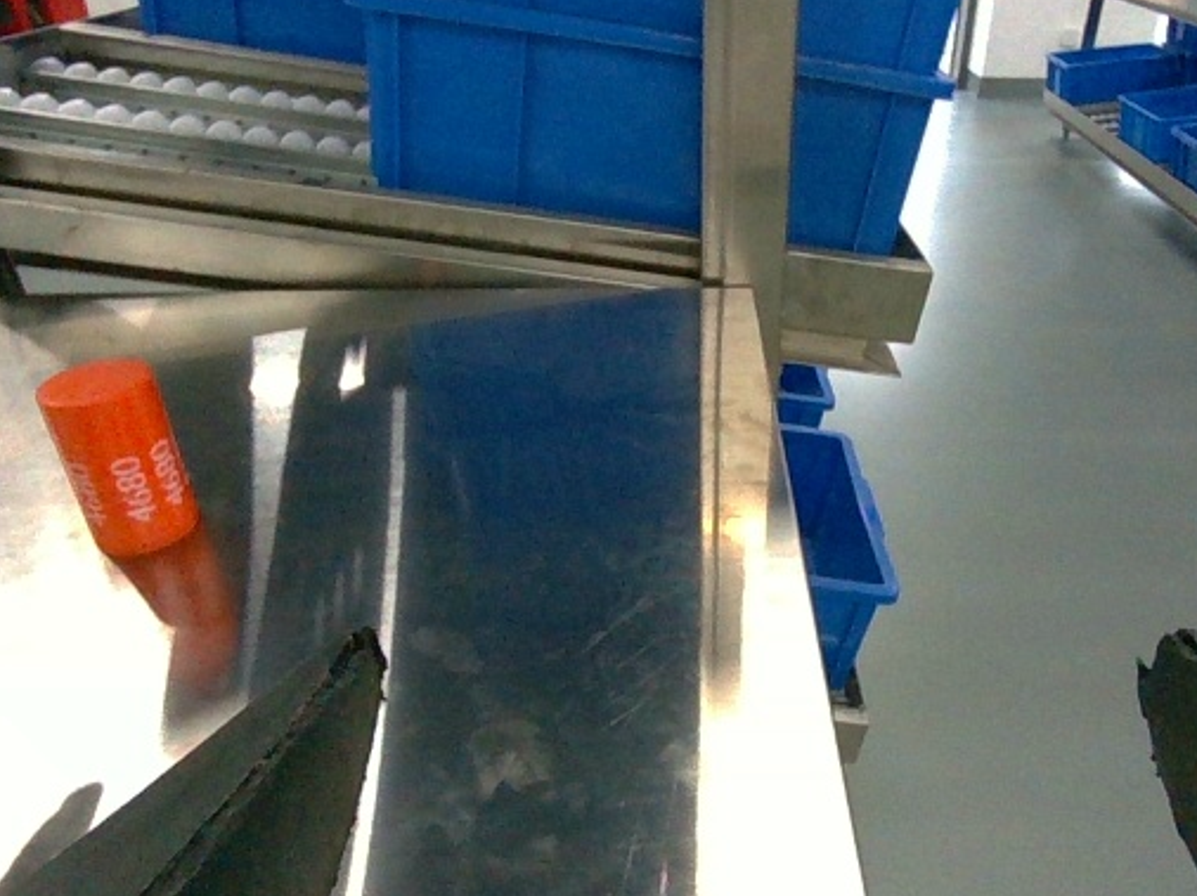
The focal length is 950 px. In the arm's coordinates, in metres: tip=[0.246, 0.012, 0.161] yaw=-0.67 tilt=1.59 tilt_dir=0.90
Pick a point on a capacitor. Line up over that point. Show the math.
Capacitor: pixel (117, 459)
Where the gripper would land: below the image
Gap right in the image ≈ -0.261 m
Gap up in the image ≈ 0.283 m
Image right, in the arm's axes = (cos(yaw), sin(yaw)) = (cos(-0.67), sin(-0.67)) = (0.784, -0.621)
Image up, in the arm's axes = (-sin(yaw), cos(yaw)) = (0.621, 0.784)
Move = gap right × image right + gap up × image up = -0.261 × (0.784, -0.621) + 0.283 × (0.621, 0.784) = (-0.029, 0.384) m
Target = tip + move = (0.246, 0.012) + (-0.029, 0.384) = (0.217, 0.396) m
Distance to move = √((-0.029)² + 0.384²) = 0.385 m
Lined up before moving (within 0.02 m)? 0.385 ≥ 0.02, so no
